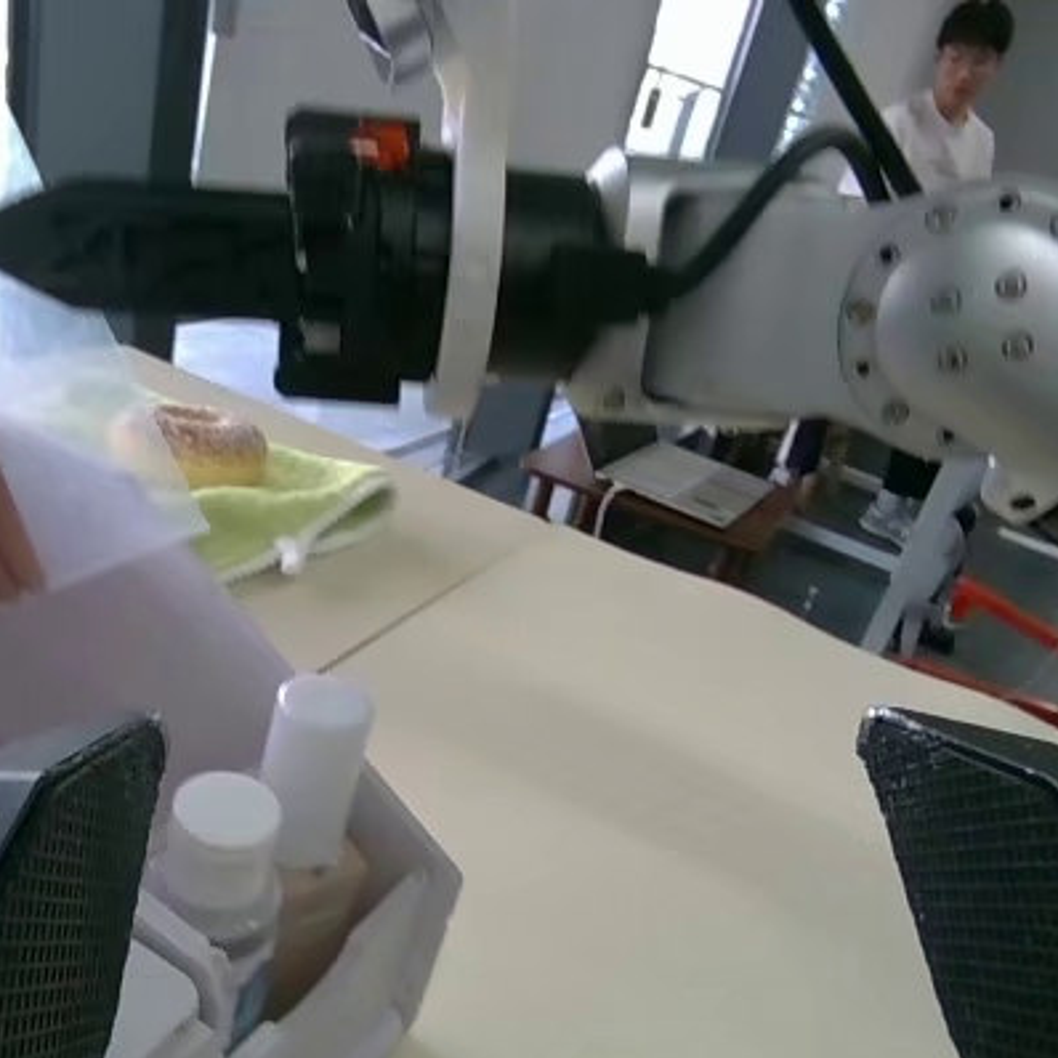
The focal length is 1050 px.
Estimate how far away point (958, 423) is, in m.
0.232
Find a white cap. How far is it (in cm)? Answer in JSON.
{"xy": [320, 729], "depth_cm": 24.2}
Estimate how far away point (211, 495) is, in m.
0.535
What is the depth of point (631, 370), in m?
0.255
